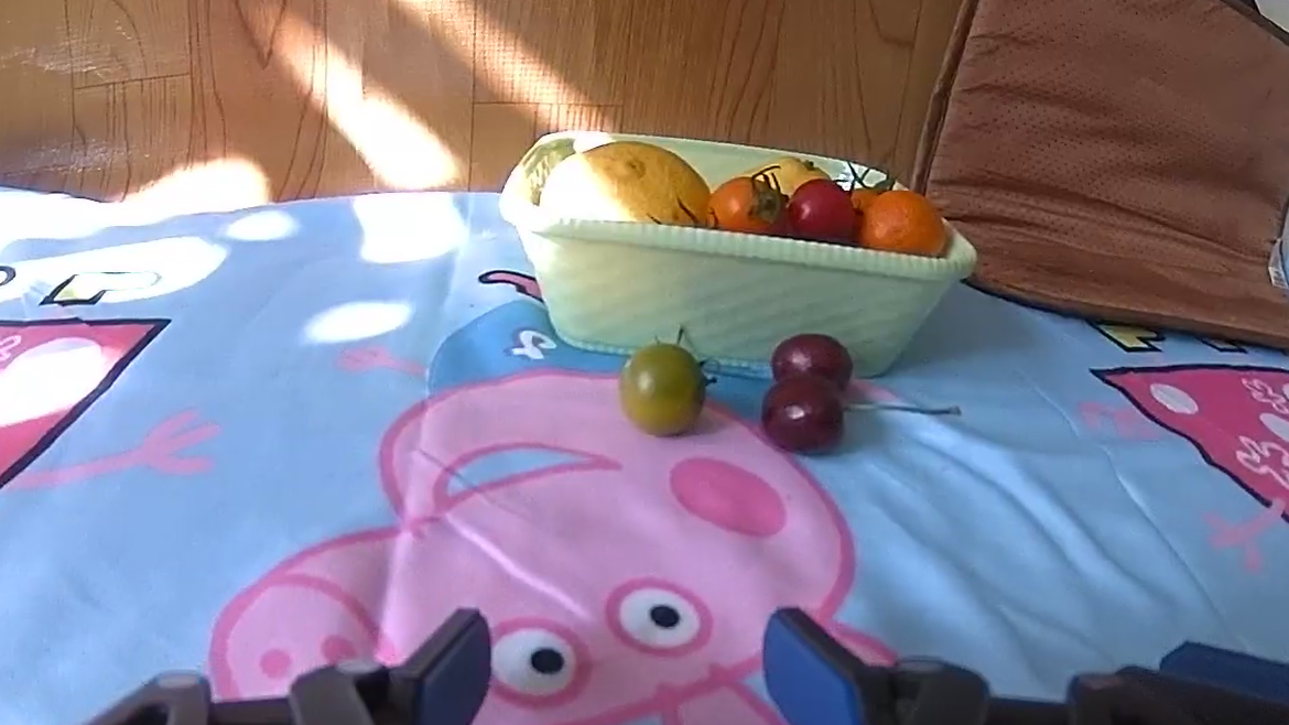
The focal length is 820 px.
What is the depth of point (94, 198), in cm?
41.6
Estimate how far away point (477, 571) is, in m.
0.198
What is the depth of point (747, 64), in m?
0.459
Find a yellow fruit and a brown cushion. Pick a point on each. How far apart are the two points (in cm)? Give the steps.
Yellow fruit: pixel (617, 179), depth: about 29.1 cm
Brown cushion: pixel (1118, 123), depth: about 47.3 cm
Offset in the image plane: about 36.5 cm
Depth offset = 47.3 - 29.1 = 18.2 cm
Straight-line distance = sqrt(offset in the image plane^2 + depth offset^2) = sqrt(36.5^2 + 18.2^2) = 40.8 cm
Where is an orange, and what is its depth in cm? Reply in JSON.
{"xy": [898, 218], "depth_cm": 28.9}
